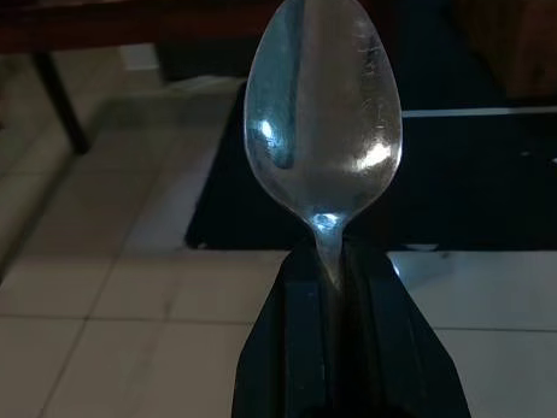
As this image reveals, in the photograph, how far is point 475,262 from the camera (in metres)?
1.067

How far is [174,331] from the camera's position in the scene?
102.6 centimetres

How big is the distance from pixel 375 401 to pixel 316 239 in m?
0.039

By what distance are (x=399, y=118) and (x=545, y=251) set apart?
3.632ft

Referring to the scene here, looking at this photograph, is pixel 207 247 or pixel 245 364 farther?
pixel 207 247

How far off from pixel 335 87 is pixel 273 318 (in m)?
0.062

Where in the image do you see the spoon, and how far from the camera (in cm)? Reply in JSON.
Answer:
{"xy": [320, 106], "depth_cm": 11.4}

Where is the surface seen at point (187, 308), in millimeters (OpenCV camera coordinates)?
(-198, 216, 1067)

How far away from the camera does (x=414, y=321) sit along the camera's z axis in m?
0.076

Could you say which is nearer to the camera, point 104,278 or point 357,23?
point 357,23

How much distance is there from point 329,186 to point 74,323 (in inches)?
43.09

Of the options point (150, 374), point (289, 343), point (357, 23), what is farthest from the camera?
point (150, 374)

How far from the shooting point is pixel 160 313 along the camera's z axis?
1.064 metres

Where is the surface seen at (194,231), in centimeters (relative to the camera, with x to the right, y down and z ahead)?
(-21.3, 5.7, 124.4)

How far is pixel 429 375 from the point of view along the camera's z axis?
0.225ft

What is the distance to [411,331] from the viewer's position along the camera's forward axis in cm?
7.4

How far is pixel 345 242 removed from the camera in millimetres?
96

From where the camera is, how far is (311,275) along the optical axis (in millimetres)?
85
